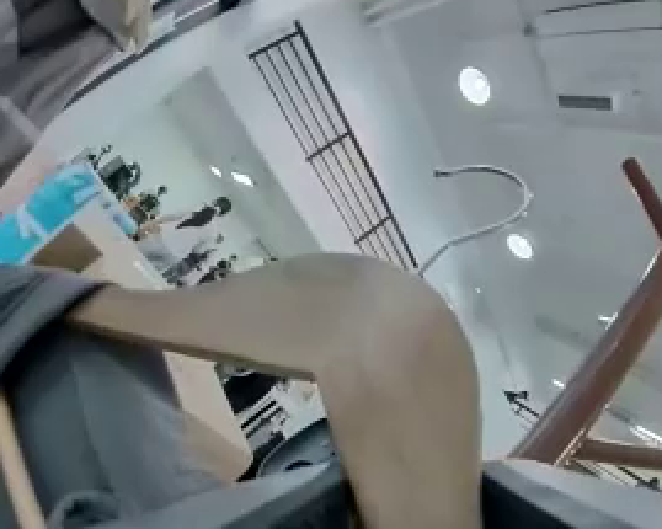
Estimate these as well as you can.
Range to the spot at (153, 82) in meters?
3.10
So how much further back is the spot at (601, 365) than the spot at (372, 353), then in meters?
0.10
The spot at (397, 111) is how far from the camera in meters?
5.10
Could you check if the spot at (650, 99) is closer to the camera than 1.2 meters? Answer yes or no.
No
